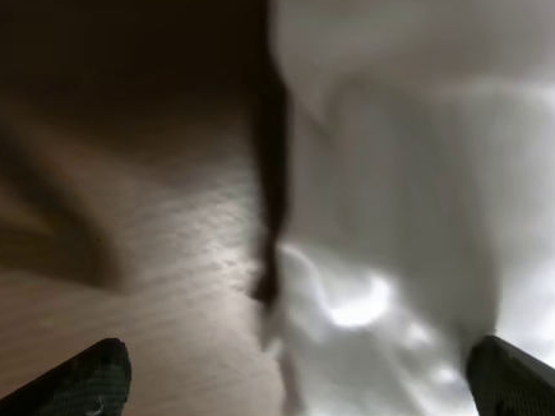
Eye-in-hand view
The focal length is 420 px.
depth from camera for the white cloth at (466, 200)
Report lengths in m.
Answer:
About 0.097m.
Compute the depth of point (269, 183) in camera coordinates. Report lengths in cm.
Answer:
It's roughly 10.7cm from the lens.
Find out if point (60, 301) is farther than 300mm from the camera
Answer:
no
